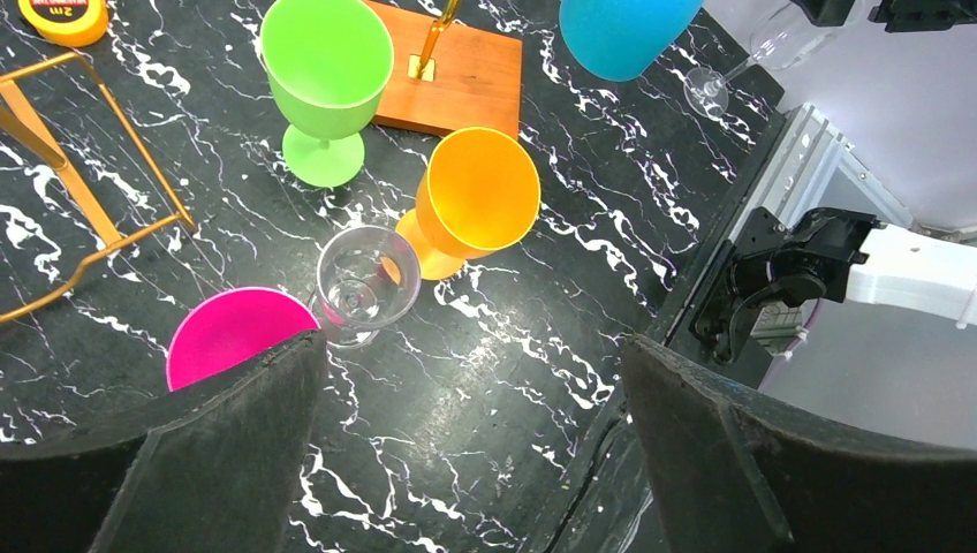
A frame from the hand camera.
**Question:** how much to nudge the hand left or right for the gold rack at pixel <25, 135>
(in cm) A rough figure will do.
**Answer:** Left 29 cm

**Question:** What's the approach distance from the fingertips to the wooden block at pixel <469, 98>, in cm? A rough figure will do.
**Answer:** 38 cm

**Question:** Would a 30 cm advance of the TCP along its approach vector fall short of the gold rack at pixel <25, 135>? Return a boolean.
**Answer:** False

